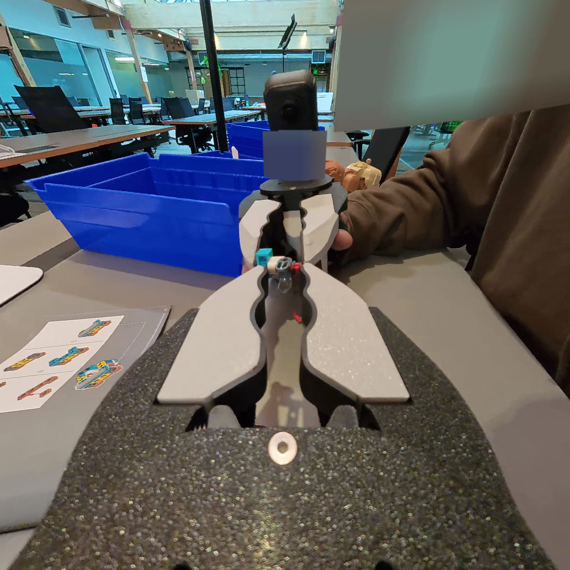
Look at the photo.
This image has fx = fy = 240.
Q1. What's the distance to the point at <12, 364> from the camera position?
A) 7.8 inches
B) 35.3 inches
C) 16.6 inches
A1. A) 7.8 inches

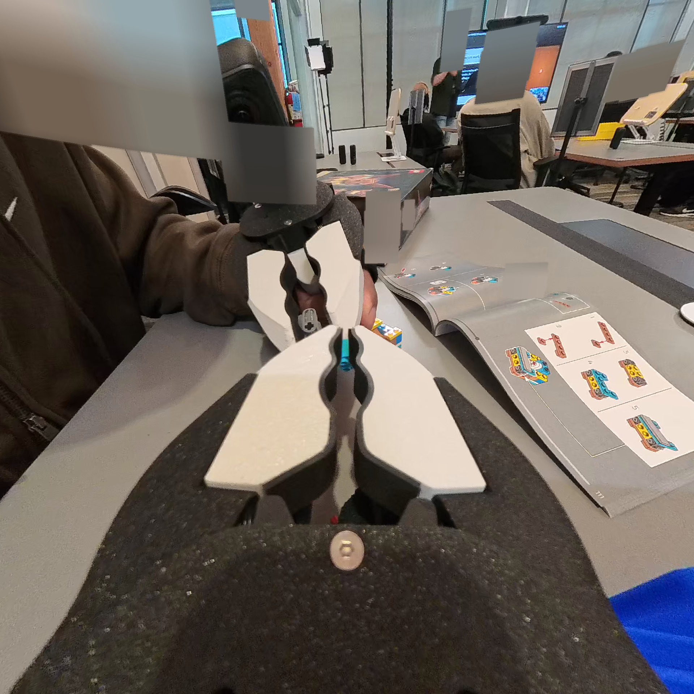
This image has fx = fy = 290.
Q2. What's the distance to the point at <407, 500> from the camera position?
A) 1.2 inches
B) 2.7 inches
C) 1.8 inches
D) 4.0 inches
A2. B) 2.7 inches

